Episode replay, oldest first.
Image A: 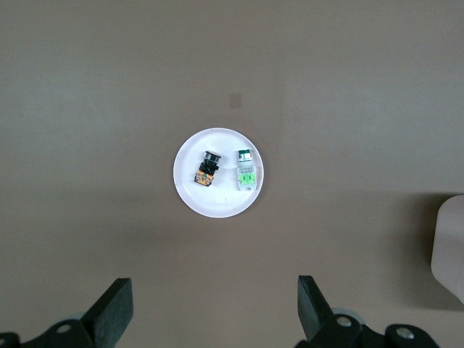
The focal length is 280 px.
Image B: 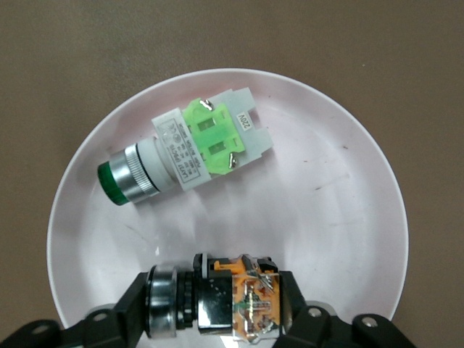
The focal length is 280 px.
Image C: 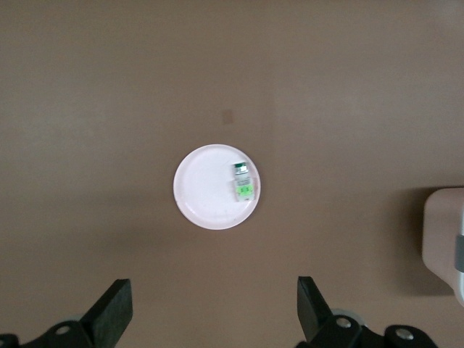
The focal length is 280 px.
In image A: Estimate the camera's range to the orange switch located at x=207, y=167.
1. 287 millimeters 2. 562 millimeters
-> 2. 562 millimeters
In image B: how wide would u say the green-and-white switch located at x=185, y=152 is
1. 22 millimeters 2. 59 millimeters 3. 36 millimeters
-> 3. 36 millimeters
